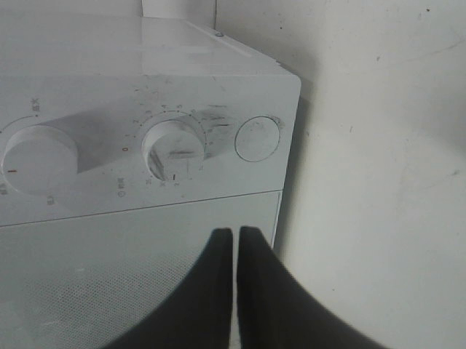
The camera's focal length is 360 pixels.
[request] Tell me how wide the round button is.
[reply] 35 millimetres.
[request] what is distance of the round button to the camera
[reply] 260 millimetres.
